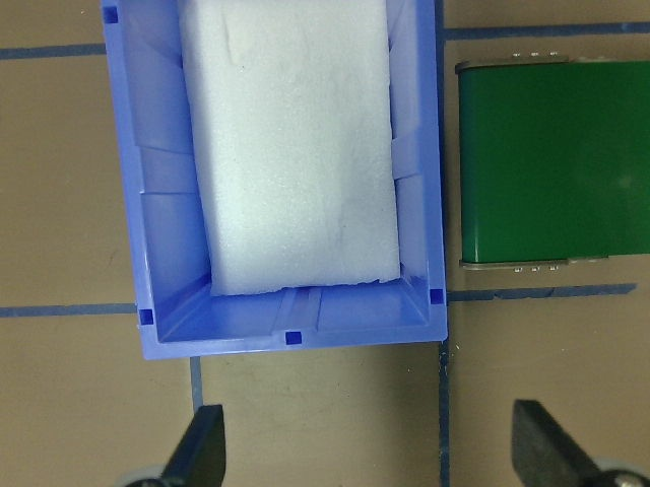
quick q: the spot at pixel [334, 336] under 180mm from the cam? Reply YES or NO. NO.
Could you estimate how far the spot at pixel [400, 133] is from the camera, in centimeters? It's about 35.9cm away.
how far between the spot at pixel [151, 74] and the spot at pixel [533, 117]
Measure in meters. roughly 0.282m
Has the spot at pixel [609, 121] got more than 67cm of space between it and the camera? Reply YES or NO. NO.
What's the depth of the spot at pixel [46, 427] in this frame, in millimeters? About 466mm.
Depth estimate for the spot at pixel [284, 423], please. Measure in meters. Estimated at 0.463m.
